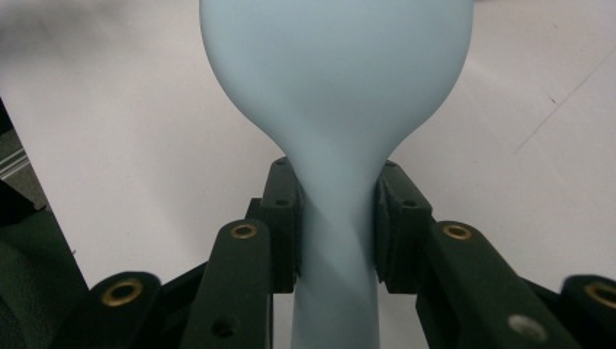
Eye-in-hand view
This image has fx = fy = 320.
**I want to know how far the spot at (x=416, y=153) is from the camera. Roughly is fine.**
17 cm

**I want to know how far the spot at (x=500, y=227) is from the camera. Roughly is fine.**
15 cm

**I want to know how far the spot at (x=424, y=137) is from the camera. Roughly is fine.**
18 cm

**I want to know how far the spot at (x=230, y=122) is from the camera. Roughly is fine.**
20 cm

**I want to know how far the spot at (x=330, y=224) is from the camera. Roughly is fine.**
9 cm

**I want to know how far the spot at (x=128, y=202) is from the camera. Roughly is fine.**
18 cm

